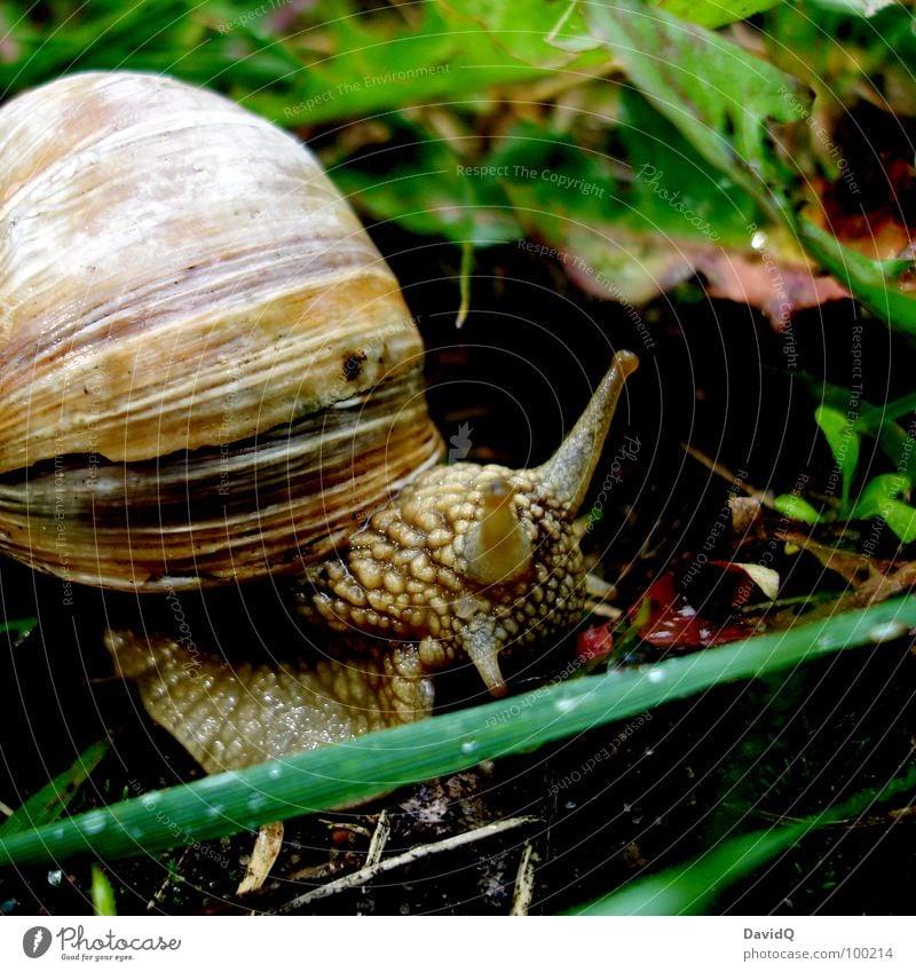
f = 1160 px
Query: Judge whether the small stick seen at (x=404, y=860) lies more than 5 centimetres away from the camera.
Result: Yes.
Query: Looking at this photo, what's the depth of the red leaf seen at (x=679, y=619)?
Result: 9.3 centimetres.
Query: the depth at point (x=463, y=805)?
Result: 8.9 centimetres.
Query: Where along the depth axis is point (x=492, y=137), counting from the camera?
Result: 10.0 centimetres.
